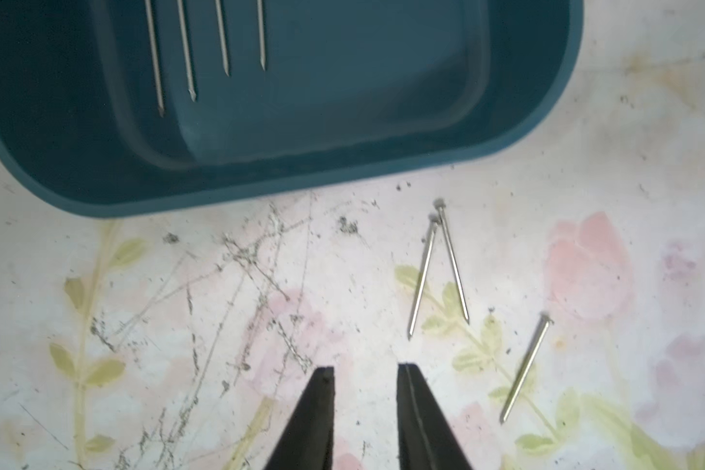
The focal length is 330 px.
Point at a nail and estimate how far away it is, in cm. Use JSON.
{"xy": [544, 323], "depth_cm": 20.7}
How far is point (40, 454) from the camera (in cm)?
22.3
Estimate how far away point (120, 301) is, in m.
0.210
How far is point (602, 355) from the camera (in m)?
0.210
